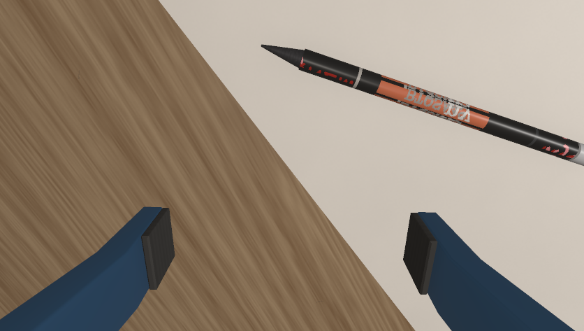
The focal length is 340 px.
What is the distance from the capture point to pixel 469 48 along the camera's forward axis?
0.13 m

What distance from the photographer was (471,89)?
13.1 centimetres

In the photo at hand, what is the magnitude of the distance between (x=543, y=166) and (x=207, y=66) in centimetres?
14.3

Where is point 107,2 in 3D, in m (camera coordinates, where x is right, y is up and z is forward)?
(-0.068, 0.060, 0.126)

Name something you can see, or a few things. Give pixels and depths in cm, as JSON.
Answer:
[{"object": "pen", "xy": [433, 103], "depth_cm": 12.6}]

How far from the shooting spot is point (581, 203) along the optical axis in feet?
0.48

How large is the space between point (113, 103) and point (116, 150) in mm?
20

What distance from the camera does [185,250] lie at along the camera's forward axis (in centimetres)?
16.0

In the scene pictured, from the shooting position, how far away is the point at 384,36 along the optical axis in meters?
0.13

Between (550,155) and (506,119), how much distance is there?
3.0cm

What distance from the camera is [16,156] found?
14.7cm

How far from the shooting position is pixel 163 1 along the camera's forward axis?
12.4cm

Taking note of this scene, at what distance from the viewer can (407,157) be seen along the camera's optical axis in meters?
0.14

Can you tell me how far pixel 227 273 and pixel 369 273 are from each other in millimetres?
68

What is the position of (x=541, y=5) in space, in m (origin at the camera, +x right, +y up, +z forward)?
(0.089, 0.057, 0.121)

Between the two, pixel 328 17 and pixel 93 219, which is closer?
pixel 328 17

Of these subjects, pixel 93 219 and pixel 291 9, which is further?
pixel 93 219

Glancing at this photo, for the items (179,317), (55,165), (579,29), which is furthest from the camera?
(179,317)
